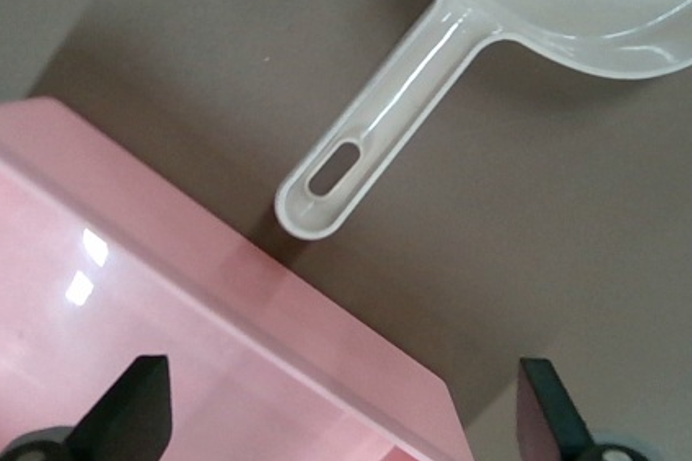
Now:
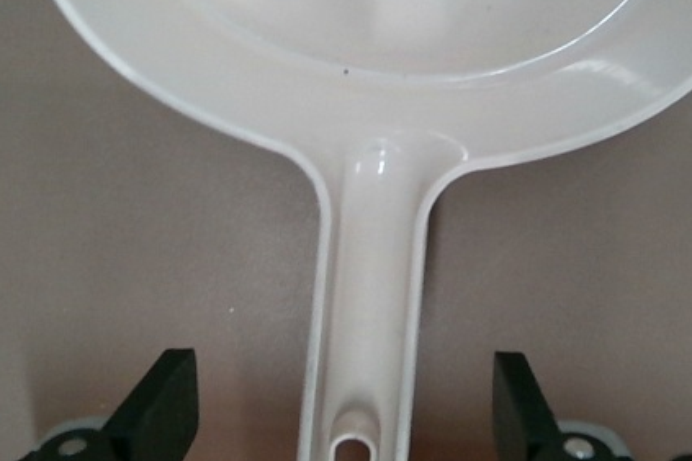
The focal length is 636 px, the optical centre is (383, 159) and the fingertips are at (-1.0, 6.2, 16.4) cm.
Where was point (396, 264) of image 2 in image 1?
[441, 69]
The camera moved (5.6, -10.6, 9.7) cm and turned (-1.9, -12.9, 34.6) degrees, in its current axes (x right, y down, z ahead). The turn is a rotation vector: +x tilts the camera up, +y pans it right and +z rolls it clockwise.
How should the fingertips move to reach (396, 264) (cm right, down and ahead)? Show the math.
Match in image 1: (441, 69)
Lens distortion: small
Corrected for the turn = (441, 69) rotated by (1.9, 12.9, -34.6) degrees = (511, -16)
Shift in y = -16 - 264 = -280 px
Pixels from centre = -16 - 159 = -175 px
Depth = (focal length · move down - pixels from centre · move ahead) / shift = (636 · (-10.6) - (-175) · 9.7) / (-280) = (-6741.6 - (-1697.5)) / (-280) = -5044.1 / (-280) = 18.0 cm
Right of the camera = (x - centre x) · depth / focal length = (396 - 383) · 18.0 / 636 = 0.4 cm
Down from the camera = (y - centre y) · depth / focal length = (264 - 159) · 18.0 / 636 = 3.0 cm
From the fingertips = (right, down, depth) - fingertips = (0.4, 3.0, 18.0) - (-1.0, 6.2, 16.4) = (1.4, -3.2, 1.6) cm
Between the fingers? no
